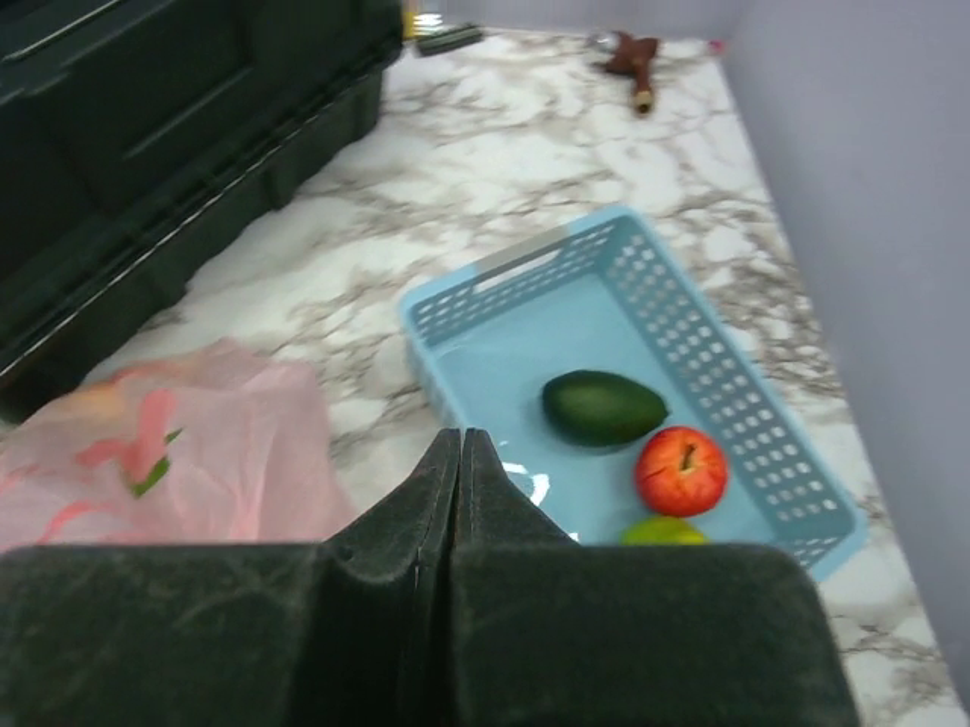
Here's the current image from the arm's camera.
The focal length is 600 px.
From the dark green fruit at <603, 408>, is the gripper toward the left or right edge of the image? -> left
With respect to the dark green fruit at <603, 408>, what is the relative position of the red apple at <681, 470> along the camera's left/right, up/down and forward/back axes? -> right 5.1 cm, down 4.2 cm, back 1.3 cm
